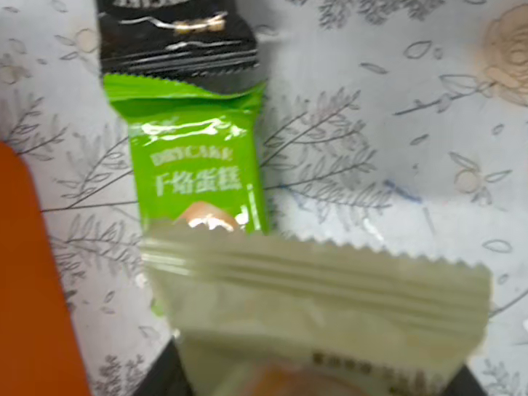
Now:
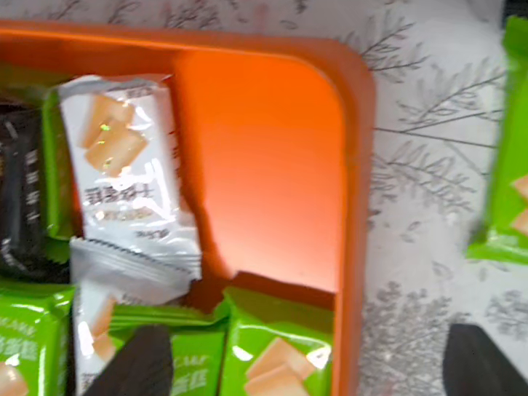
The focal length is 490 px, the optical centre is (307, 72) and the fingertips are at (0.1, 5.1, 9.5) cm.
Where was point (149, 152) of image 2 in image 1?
out of view
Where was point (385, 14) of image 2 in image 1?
[15, 94]
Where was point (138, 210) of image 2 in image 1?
out of view
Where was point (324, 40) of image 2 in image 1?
out of view
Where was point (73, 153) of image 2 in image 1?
out of view
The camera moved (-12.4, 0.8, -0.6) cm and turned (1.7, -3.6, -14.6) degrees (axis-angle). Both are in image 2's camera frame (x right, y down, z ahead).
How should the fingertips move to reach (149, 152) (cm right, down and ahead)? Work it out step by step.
In image 1: out of view, so can't triangulate
Depth by eye ≈ 19.8 cm
Right of the camera ≈ -6.4 cm
Down from the camera ≈ 3.0 cm
From the fingertips = (right, down, depth) − fingertips = (-6.4, 3.0, 19.8) − (0.1, 5.1, 9.5) = (-6.5, -2.1, 10.3) cm
Between the fingers? no
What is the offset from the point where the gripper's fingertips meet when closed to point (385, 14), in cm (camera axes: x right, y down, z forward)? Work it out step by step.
In image 1: (15, 94)
Lens distortion: small
Without the rotation = (15, 94) rotated by (-1.7, 3.6, 14.6) degrees = (57, 39)
Parallax in x = 57 − 385 = -328 px
Pixels from centre = 57 − 307 = -250 px
Depth = (focal length × move right − pixels from centre × move ahead) / parallax = (490 × (-12.4) − (-250) × (-0.6)) / (-328) = (-6076 − 150) / (-328) = -6226 / (-328) = 19.0 cm
Right of the camera ≈ 3.1 cm
Down from the camera ≈ -2.1 cm
From the fingertips = (right, down, depth) − fingertips = (3.1, -2.1, 19.0) − (0.1, 5.1, 9.5) = (3.0, -7.2, 9.5) cm
Between the fingers? no
